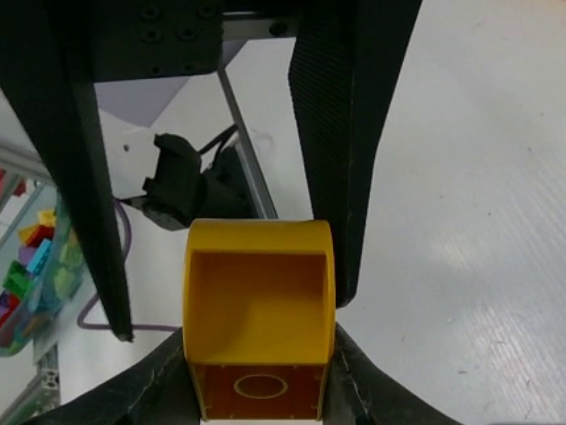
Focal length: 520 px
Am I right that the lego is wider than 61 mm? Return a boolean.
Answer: false
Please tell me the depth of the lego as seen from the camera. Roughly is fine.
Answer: ~125 mm
